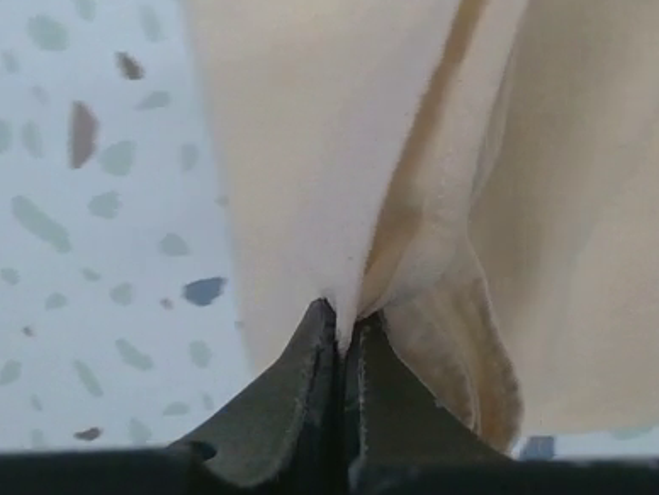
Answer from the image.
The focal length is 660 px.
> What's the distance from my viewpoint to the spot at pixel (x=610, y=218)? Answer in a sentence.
As far as I can tell, the spot at pixel (x=610, y=218) is 20 cm from the camera.
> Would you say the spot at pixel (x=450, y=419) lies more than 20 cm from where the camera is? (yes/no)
No
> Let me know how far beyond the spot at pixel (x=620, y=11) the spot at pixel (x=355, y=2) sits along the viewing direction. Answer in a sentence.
Compared with the spot at pixel (x=620, y=11), the spot at pixel (x=355, y=2) is farther from the lens by 3 cm.
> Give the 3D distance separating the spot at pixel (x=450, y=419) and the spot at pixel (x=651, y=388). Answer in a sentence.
Measured point to point, the spot at pixel (x=450, y=419) and the spot at pixel (x=651, y=388) are 17 cm apart.
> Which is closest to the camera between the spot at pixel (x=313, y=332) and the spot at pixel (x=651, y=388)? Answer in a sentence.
Of the spot at pixel (x=313, y=332) and the spot at pixel (x=651, y=388), the one in front from the camera's view is the spot at pixel (x=313, y=332).
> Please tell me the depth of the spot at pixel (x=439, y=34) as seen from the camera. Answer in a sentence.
The image puts the spot at pixel (x=439, y=34) at a depth of 19 cm.
